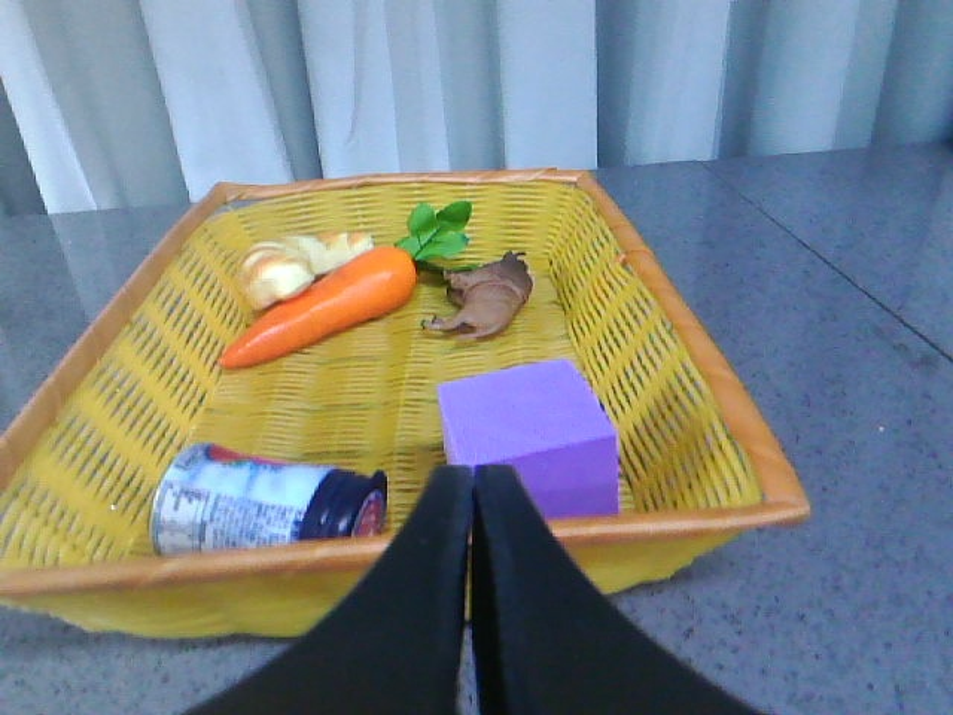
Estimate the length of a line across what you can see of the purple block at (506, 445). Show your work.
Physical size ≈ 6.5 cm
Opposite edges: (446, 453), (615, 433)
Size in pixels = √((615 − 446)² + (453 − 433)²) = 170 px
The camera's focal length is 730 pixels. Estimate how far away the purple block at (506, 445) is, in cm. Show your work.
Distance from the camera = focal length × physical size ÷ size in pixels = 730 × 6.5 ÷ 170 = 27.9 cm
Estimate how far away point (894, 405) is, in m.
0.403
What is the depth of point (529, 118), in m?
0.708
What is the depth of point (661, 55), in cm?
68.8
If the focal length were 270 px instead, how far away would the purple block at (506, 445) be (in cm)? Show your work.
Distance from the camera = focal length × physical size ÷ size in pixels = 270 × 6.5 ÷ 170 = 10.3 cm
